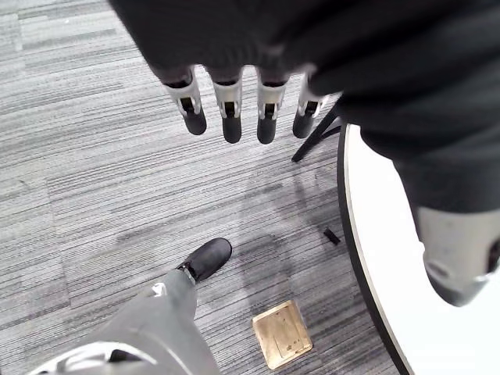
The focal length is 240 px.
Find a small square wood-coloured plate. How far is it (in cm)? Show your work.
Location: (282, 334)
Edge pixels: (259, 343), (305, 325)
Apparent span = sqrt((305 - 259)^2 + (343 - 325)^2) = 49 px
Actual span: about 10.9 cm
Depth = focal length * actual span / apparent span = 240 * 10.9 / 49 = 53.4 cm
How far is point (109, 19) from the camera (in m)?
0.694
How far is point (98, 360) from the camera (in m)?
0.118
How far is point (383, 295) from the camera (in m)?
0.225
